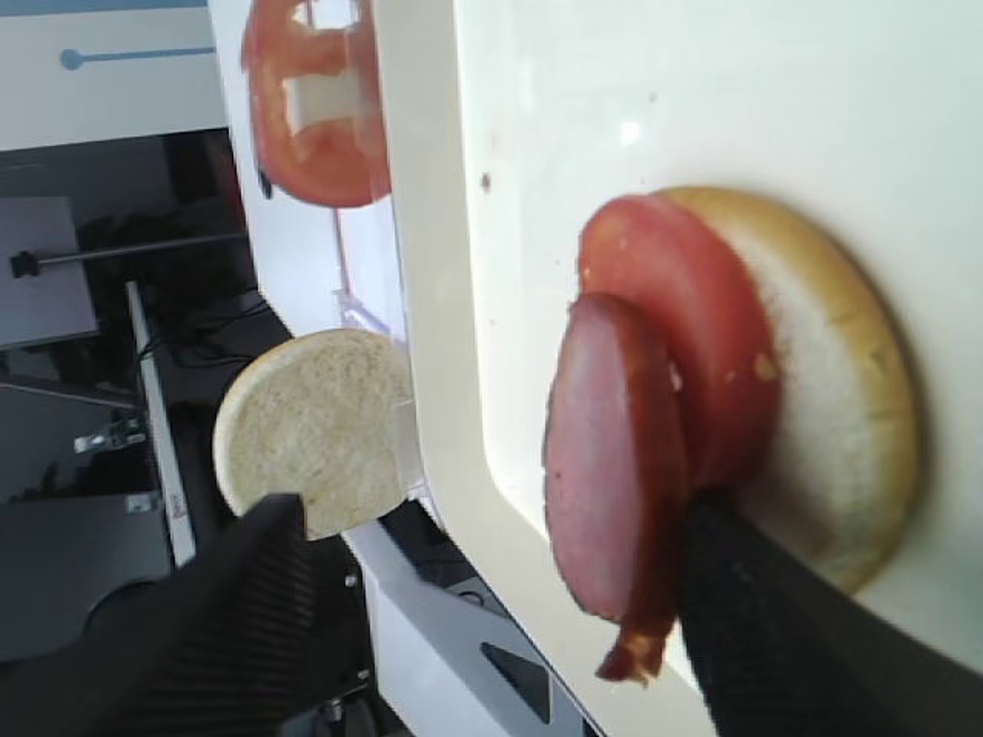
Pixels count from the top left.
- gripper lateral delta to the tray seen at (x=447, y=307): left 16 mm
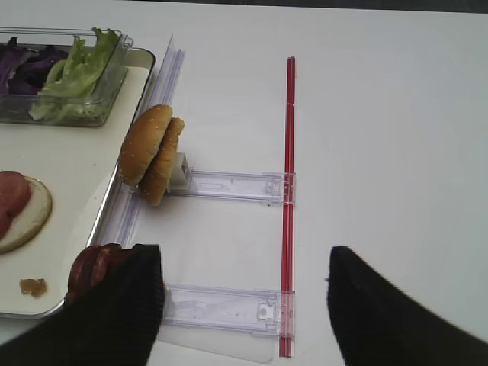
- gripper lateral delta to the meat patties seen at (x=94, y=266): left 116 mm
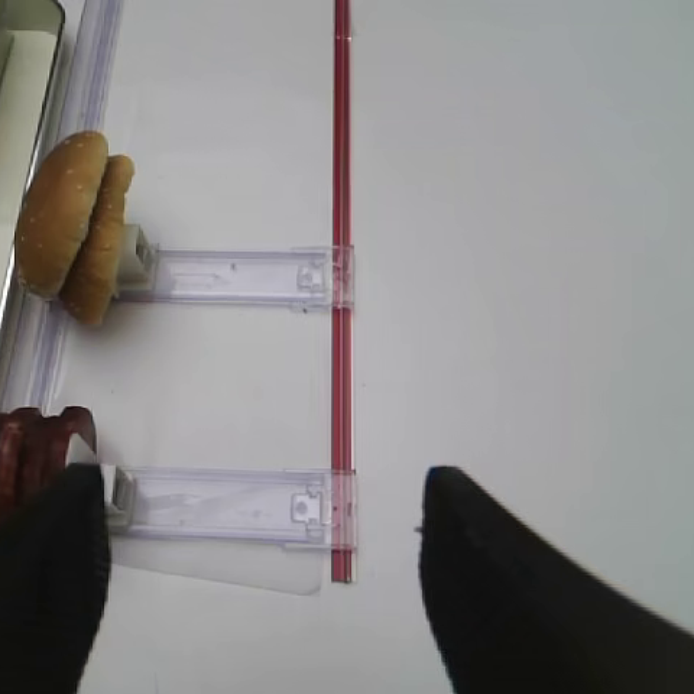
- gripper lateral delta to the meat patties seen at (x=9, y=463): left 110 mm
